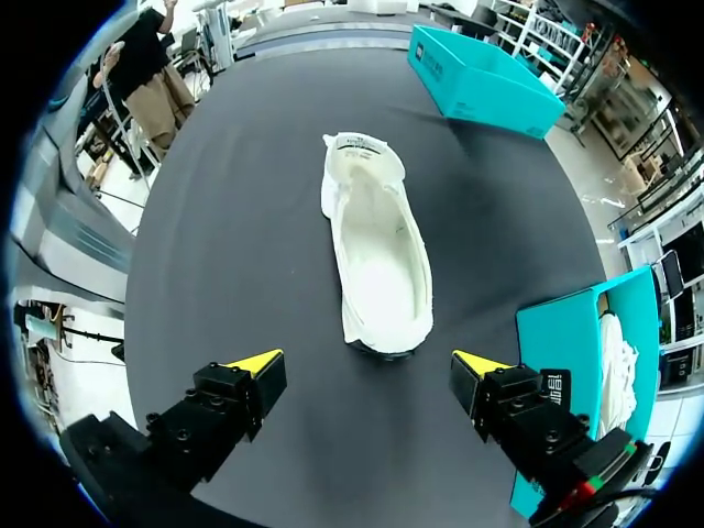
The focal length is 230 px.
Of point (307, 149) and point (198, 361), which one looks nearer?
point (198, 361)

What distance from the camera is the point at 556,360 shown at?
189 mm

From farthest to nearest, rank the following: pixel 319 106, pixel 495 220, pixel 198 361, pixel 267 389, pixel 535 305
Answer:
pixel 319 106 > pixel 495 220 > pixel 535 305 > pixel 198 361 > pixel 267 389

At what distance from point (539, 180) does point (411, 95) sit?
33.9 centimetres

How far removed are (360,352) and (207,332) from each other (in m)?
0.208

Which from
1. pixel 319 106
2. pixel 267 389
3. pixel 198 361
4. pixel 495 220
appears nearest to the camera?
pixel 267 389

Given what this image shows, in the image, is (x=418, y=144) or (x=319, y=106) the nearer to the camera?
(x=418, y=144)

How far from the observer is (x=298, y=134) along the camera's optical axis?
0.352 metres

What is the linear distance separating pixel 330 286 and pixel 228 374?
0.682 feet

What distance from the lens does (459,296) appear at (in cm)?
28.0

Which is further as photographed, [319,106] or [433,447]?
[319,106]

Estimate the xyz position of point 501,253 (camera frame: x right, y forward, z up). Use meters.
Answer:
(0.194, 0.301, 0.025)

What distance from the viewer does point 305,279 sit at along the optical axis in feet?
0.907

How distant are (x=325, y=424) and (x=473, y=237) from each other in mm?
316

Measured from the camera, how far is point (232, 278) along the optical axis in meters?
0.272

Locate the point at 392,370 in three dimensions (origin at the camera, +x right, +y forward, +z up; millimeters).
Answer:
(27, 250, -115)

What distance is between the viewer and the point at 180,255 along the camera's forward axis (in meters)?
0.276

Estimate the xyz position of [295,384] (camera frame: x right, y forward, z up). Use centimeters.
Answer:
(-8.7, 23.9, -13.4)

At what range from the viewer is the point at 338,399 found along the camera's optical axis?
0.777ft

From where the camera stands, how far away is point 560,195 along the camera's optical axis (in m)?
0.354

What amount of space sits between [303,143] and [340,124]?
80 mm

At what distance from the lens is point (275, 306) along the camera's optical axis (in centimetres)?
26.5
